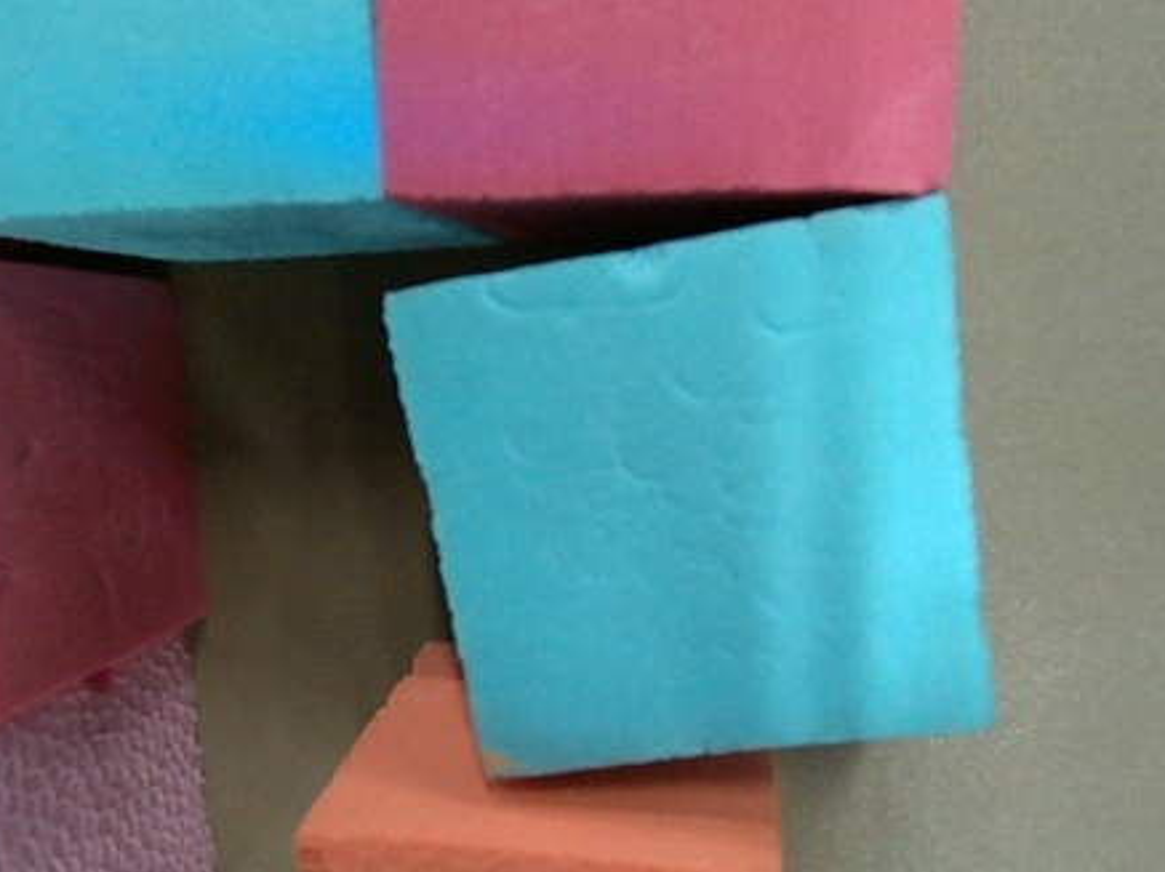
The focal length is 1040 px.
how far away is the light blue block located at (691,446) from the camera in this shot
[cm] 11.3 centimetres.
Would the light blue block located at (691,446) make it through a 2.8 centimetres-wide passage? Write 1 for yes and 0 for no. 0
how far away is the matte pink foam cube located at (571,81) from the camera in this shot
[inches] 4.1 inches.
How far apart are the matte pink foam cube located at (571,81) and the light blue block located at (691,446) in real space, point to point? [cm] 3.9 centimetres.
